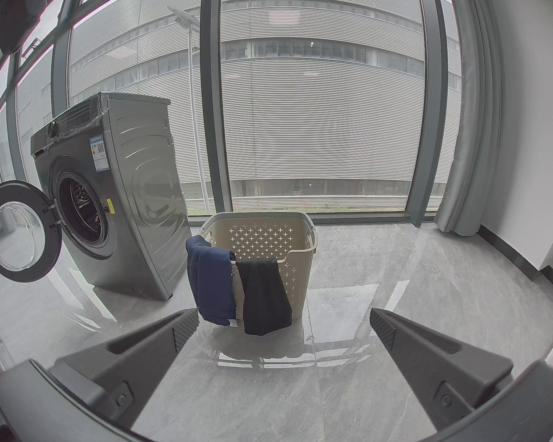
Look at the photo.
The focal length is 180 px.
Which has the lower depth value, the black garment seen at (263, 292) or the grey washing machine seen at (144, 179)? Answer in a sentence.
Looking at the black garment seen at (263, 292) and the grey washing machine seen at (144, 179), what sits nearer the lens is the black garment.
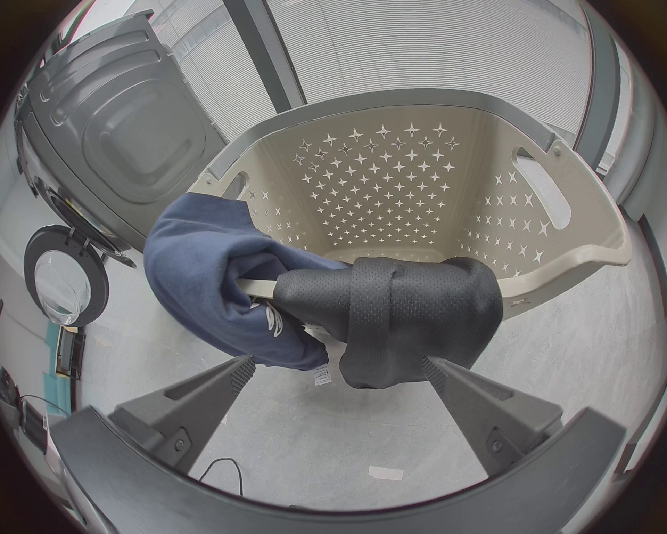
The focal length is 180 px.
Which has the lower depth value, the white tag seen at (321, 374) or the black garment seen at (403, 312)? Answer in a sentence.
Looking at the white tag seen at (321, 374) and the black garment seen at (403, 312), what sits nearer the lens is the black garment.
